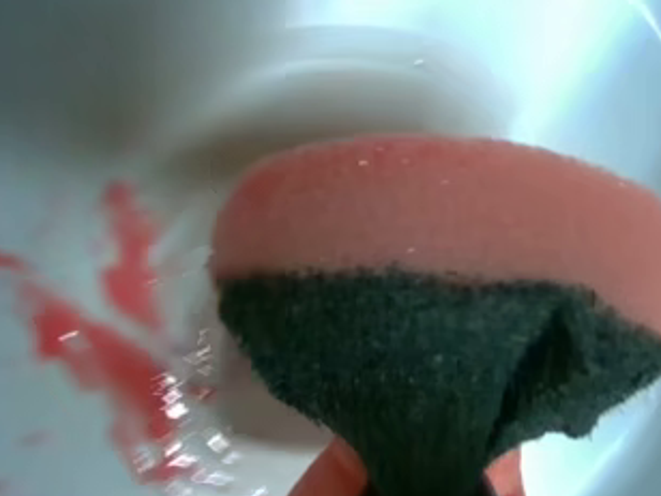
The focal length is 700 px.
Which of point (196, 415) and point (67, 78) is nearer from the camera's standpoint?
point (67, 78)

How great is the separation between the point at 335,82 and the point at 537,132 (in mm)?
38

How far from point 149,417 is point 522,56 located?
9.1 cm

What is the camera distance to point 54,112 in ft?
0.362

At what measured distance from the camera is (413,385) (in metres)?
0.071

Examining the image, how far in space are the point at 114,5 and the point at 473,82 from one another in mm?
56

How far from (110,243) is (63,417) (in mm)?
33

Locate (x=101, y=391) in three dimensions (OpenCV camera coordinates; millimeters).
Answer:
(-39, 25, 126)

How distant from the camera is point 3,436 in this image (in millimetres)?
128

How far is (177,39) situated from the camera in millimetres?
108

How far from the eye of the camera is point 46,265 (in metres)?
0.119

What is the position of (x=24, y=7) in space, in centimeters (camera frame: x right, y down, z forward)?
(-4.2, -3.3, 10.3)

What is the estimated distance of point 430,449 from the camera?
72mm

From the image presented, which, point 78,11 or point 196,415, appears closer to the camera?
point 78,11

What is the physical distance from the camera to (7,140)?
111 mm

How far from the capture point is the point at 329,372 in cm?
7.3

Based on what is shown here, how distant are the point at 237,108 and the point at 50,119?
27 mm

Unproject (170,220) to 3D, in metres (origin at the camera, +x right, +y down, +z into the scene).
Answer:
(-0.025, -0.004, 0.117)

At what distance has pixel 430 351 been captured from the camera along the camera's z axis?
71 mm
